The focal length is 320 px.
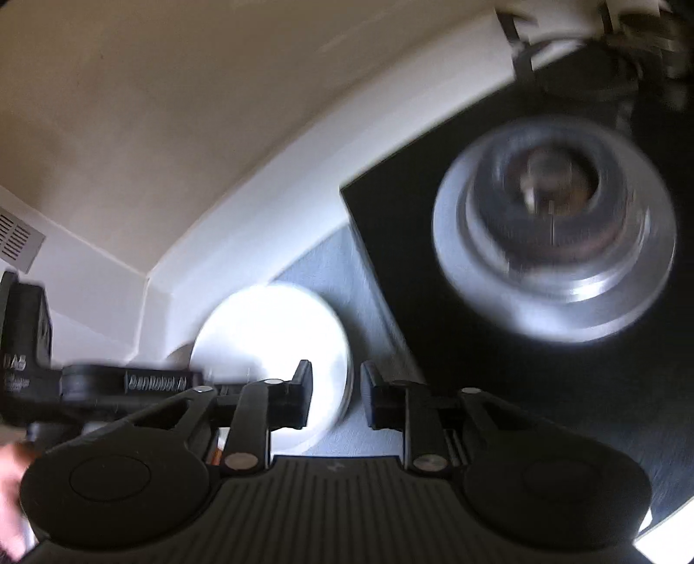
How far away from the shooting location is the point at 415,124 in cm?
34.0

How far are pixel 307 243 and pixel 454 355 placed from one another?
21.2 cm

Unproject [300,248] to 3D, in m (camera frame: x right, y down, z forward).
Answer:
(-0.048, -0.049, 0.359)

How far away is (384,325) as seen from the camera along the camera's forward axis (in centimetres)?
24.8

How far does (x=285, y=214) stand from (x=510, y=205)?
29.3cm

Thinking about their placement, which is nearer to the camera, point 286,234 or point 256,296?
point 256,296

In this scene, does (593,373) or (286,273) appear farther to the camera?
(286,273)

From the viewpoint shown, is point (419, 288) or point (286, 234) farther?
point (286, 234)

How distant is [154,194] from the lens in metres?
0.394

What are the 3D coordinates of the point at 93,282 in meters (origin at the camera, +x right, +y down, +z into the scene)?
(-0.397, -0.016, 0.400)

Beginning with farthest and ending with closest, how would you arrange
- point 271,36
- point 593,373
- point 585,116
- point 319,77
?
point 319,77 → point 271,36 → point 585,116 → point 593,373

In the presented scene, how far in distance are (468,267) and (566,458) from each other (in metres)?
0.192

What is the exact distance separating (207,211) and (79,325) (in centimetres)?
26.3

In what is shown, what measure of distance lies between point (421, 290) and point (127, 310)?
17.97 inches

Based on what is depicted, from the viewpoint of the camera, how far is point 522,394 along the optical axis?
170 mm

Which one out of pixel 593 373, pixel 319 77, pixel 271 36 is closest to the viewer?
pixel 593 373

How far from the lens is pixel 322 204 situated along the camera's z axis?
372 millimetres

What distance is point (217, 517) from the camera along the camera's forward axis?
4.0cm

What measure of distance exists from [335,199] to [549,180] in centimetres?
24.0

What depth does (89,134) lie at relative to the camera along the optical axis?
0.287 meters

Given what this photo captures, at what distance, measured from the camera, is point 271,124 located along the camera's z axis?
14.52 inches

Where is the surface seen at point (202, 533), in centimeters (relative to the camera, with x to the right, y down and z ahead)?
(-2.2, 3.7, 3.6)

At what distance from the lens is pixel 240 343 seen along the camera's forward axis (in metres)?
0.194
